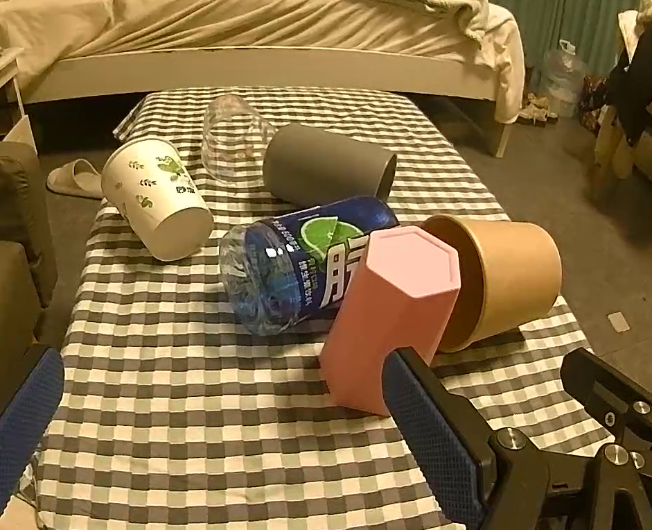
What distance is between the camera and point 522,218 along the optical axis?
1.402 m

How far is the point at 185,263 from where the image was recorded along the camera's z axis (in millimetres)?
309

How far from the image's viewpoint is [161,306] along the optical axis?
27.4 centimetres

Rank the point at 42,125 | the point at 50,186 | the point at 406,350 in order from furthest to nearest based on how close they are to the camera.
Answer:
1. the point at 42,125
2. the point at 50,186
3. the point at 406,350

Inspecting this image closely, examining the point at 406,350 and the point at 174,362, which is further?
the point at 174,362

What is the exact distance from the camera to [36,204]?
58.5 cm

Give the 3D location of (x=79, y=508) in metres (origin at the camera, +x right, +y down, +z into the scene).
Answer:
(-0.117, 0.131, 0.167)

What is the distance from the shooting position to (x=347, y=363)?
0.231 m

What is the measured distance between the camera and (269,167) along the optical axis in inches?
13.71

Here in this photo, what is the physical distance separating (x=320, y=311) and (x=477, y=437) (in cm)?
17.8

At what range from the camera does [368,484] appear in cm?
21.2

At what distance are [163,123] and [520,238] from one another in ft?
1.340

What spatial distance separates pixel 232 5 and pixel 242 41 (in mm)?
122

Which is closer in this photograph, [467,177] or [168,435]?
[168,435]

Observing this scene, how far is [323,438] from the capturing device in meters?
0.228

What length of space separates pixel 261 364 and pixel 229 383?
0.025m

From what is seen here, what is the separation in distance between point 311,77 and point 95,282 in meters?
1.200

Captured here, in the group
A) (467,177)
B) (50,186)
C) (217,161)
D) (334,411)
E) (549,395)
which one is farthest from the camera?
(50,186)

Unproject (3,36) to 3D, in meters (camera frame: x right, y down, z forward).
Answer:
(-0.980, -0.731, 0.916)

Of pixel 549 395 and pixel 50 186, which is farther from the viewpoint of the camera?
pixel 50 186

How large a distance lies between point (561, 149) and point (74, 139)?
2.292 metres

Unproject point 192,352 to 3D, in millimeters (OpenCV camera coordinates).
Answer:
(-81, 56, 253)

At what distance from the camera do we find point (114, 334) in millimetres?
251
